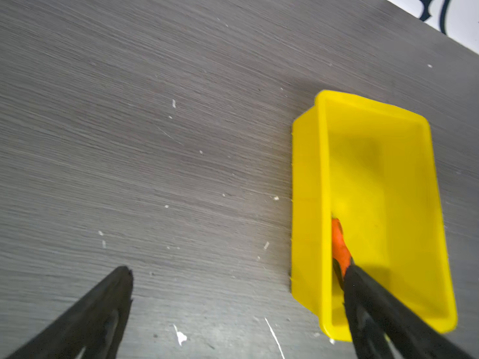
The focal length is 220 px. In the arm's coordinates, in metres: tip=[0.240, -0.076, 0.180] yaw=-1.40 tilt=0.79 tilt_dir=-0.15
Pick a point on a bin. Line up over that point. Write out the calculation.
Bin: at (309, 205)
Where the gripper would land: (183, 248)
Offset right in the image ≈ 0.132 m
Offset up in the image ≈ 0.043 m
Image right, in the arm's axes = (cos(yaw), sin(yaw)) = (cos(-1.40), sin(-1.40)) = (0.170, -0.985)
Image up, in the arm's axes = (-sin(yaw), cos(yaw)) = (0.985, 0.170)
Move = offset right × image right + offset up × image up = 0.132 × (0.170, -0.985) + 0.043 × (0.985, 0.170) = (0.065, -0.123) m
Target = tip + move = (0.240, -0.076) + (0.065, -0.123) = (0.305, -0.199) m
Length of the move = √(0.065² + (-0.123)²) = 0.139 m
Lined up before moving (within 0.02 m)? 0.139 ≥ 0.02, so no
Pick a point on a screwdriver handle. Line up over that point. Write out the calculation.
Screwdriver handle: at (339, 242)
Where the gripper would land: (183, 248)
Offset right in the image ≈ 0.200 m
Offset up in the image ≈ 0.002 m
Image right, in the arm's axes = (cos(yaw), sin(yaw)) = (cos(-1.40), sin(-1.40)) = (0.170, -0.985)
Image up, in the arm's axes = (-sin(yaw), cos(yaw)) = (0.985, 0.170)
Move = offset right × image right + offset up × image up = 0.200 × (0.170, -0.985) + 0.002 × (0.985, 0.170) = (0.036, -0.197) m
Target = tip + move = (0.240, -0.076) + (0.036, -0.197) = (0.276, -0.273) m
Length of the move = √(0.036² + (-0.197)²) = 0.200 m
Lined up before moving (within 0.02 m)? 0.200 ≥ 0.02, so no
